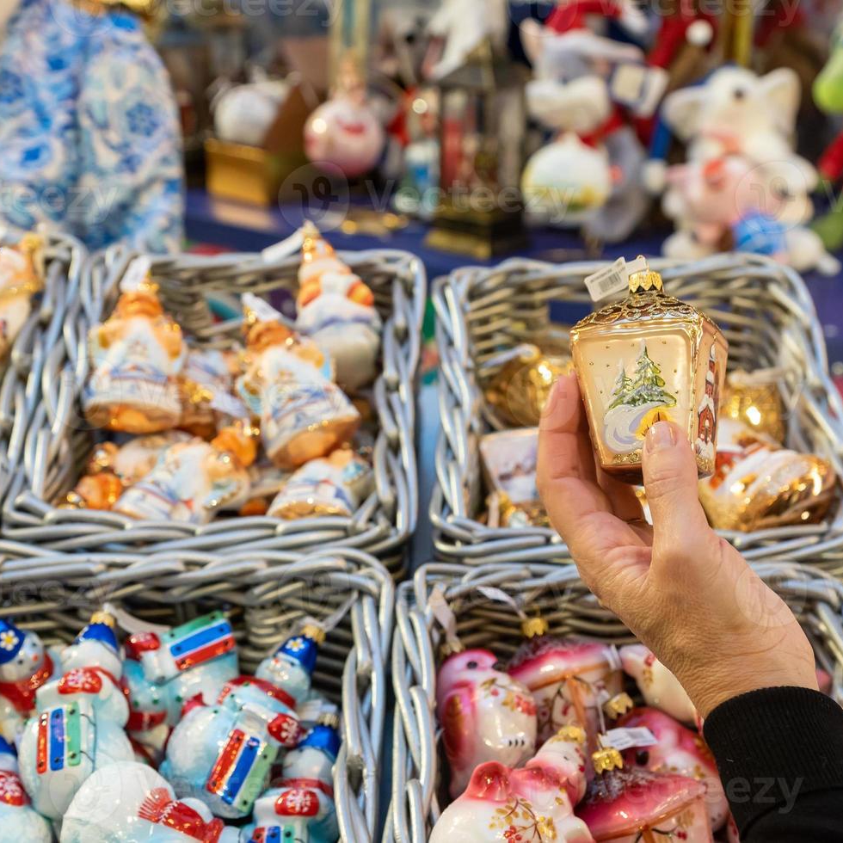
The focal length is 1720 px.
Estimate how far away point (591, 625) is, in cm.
101.3
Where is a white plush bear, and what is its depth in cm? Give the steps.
Pixel: (735, 119)
Endpoints: (671, 129), (798, 107)
Size in pixels = √((798 − 671)² + (129 − 107)²) = 129 px
Real size ≈ 13.0 cm
Distance from the camera = focal length × real size / size in pixels = 1720 × 13.0 / 129 = 173.3 cm
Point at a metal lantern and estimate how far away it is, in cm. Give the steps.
Pixel: (480, 156)
Endpoints: (475, 255), (485, 40)
Size in pixels = √((485 − 475)² + (255 − 40)²) = 215 px
Real size ≈ 23.0 cm
Distance from the camera = focal length × real size / size in pixels = 1720 × 23.0 / 215 = 184.0 cm
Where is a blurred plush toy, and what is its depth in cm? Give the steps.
Pixel: (585, 126)
Endpoints: (572, 4), (593, 236)
Size in pixels = √((593 − 572)² + (236 − 4)²) = 233 px
Real size ≈ 24.5 cm
Distance from the camera = focal length × real size / size in pixels = 1720 × 24.5 / 233 = 180.9 cm
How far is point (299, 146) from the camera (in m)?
2.13
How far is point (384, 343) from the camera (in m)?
1.12
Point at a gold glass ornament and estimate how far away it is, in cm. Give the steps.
Pixel: (649, 374)
Endpoints: (639, 481), (644, 258)
Size in pixels = √((644 − 639)² + (481 − 258)²) = 223 px
Real size ≈ 11.7 cm
Distance from the camera = focal length × real size / size in pixels = 1720 × 11.7 / 223 = 90.2 cm
